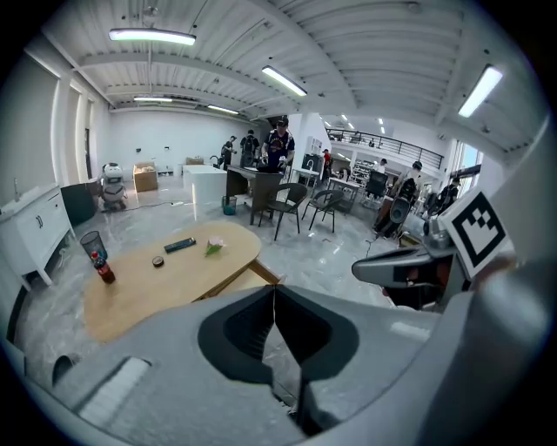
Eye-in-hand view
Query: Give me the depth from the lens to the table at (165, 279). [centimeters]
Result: 44.4cm.
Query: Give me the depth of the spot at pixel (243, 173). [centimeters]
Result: 177.3cm.
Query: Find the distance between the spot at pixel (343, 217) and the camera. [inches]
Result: 117.6in.
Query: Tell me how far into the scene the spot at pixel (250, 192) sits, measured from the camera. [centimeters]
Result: 237.7cm.
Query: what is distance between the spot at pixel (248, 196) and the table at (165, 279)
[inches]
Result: 80.5in.
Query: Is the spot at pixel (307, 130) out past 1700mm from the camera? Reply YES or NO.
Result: YES.
